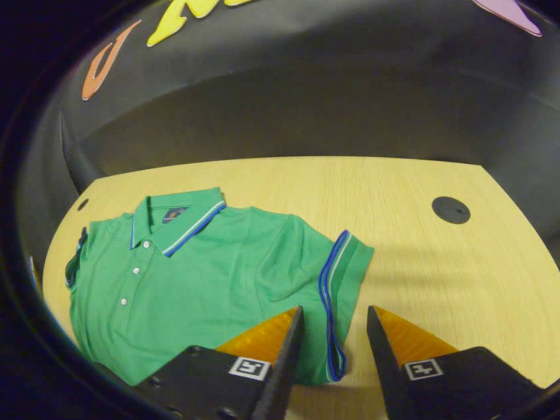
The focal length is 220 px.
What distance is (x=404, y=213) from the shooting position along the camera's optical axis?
0.215 metres

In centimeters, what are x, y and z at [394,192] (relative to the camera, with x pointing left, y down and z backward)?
(-14.7, -2.7, -24.9)

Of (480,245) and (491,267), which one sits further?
(480,245)

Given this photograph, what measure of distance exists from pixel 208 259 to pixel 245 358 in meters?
0.146

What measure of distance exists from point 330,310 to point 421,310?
7.3cm

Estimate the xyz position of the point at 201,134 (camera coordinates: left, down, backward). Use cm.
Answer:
(15.5, -15.5, -35.7)

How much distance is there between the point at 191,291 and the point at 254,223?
0.109m

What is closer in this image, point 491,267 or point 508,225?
point 491,267

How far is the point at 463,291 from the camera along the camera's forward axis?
0.121 metres

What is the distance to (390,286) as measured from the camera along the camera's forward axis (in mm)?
149

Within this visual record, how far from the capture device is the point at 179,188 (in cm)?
34.7

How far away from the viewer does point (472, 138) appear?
0.762 ft

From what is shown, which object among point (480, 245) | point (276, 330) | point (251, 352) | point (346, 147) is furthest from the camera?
point (346, 147)

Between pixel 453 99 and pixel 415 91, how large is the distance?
0.214 feet

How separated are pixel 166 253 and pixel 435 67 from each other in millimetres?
427

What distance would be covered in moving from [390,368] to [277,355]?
0.172 feet

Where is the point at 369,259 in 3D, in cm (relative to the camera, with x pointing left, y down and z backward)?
(-7.9, 5.2, -17.6)

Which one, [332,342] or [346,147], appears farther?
[346,147]

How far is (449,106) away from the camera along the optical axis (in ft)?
0.678

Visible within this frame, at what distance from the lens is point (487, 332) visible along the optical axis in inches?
3.16

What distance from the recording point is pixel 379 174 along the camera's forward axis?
0.951 feet

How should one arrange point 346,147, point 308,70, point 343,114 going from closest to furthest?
point 308,70
point 343,114
point 346,147

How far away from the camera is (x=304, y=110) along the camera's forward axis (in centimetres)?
28.8
